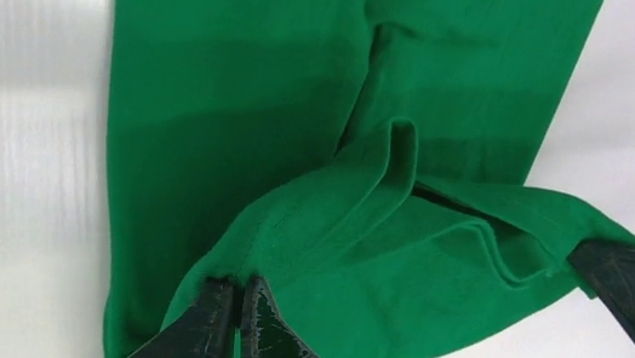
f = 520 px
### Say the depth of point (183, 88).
19.3cm

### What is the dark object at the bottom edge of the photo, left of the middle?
a gripper's jaw

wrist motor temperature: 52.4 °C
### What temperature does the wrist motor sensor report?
52.4 °C

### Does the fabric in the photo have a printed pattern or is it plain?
It is plain, with no printed pattern in view.

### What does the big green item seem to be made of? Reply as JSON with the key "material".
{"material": "fabric"}

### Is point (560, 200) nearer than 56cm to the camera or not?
yes

